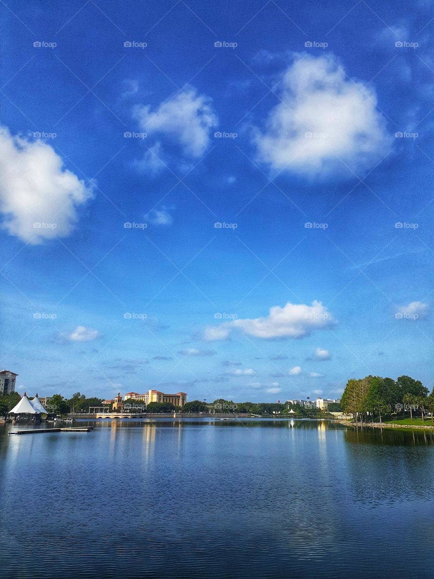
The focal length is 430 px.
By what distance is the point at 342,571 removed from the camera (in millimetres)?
19578

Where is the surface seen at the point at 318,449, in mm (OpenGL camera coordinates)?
(16971, -26798, -72312)

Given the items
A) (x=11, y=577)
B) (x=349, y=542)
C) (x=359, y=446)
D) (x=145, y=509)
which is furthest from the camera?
(x=359, y=446)

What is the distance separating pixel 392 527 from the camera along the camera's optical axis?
25.9m

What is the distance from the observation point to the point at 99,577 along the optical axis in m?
18.9

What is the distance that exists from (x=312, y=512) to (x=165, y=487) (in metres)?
14.7

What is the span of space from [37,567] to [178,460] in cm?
3978

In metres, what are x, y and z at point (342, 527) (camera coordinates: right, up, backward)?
(7.64, -14.42, -26.25)

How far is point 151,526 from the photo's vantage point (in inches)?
1052

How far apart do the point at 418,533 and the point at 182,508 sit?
51.0 feet

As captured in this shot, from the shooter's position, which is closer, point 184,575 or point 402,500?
point 184,575

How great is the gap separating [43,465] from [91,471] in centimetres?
798

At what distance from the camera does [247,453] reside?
6912 cm

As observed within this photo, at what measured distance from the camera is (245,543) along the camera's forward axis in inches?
918

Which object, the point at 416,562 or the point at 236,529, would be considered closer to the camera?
the point at 416,562

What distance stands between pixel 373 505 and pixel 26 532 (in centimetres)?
2329

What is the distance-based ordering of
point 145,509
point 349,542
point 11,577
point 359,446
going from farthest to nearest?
point 359,446, point 145,509, point 349,542, point 11,577

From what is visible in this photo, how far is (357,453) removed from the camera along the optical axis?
2505 inches

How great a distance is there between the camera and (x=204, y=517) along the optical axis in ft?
94.2

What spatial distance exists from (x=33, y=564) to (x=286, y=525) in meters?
14.4

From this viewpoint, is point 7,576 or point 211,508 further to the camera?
point 211,508

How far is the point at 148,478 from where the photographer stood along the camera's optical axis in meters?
43.7

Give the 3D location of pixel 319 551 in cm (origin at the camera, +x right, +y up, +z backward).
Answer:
(523, -1337, -2211)
